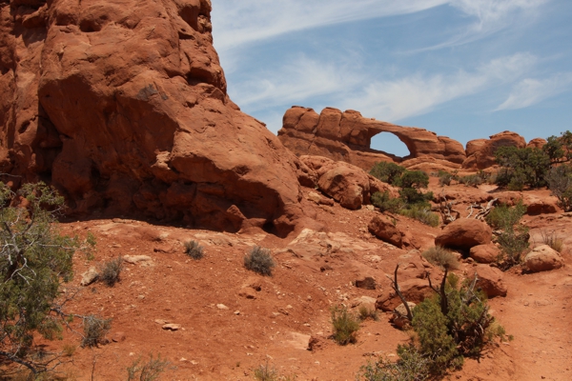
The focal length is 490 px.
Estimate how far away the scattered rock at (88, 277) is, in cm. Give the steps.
Edges: (80, 284), (97, 270)
Actual span ≈ 31.2 cm
Span in the image = √((97 − 80)² + (284 − 270)²) = 22 px
Distance = focal length × actual span ÷ span in the image = 490 × 31.2 ÷ 22 = 694.9 cm
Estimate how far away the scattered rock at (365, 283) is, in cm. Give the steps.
Edges: (354, 283), (376, 283)
Actual span ≈ 39.8 cm
Span in the image = 376 − 354 = 22 px
Distance = focal length × actual span ÷ span in the image = 490 × 39.8 ÷ 22 = 886.5 cm
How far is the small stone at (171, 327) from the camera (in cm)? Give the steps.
Edges: (162, 325), (180, 328)
Actual span ≈ 23.9 cm
Span in the image = √((180 − 162)² + (328 − 325)²) = 18 px
Distance = focal length × actual span ÷ span in the image = 490 × 23.9 ÷ 18 = 650.6 cm
